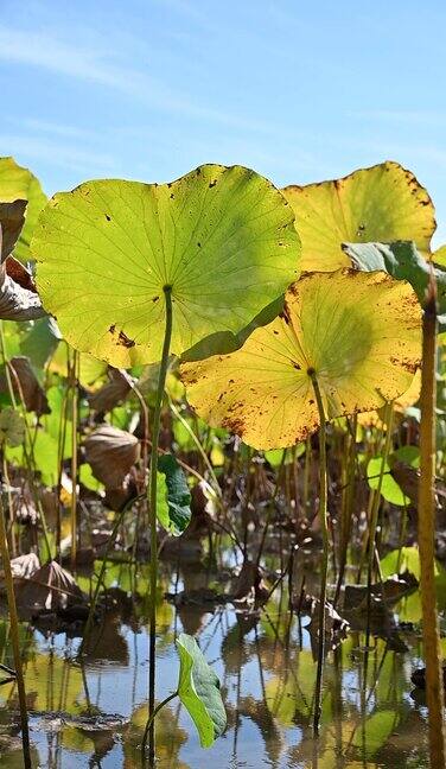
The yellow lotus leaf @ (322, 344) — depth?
3.03 m
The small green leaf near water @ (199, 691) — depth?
2.61 m
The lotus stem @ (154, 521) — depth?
2.74 m
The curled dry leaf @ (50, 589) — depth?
3.91 m
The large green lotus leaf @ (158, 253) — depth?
2.87 m
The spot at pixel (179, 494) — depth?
3.29 m
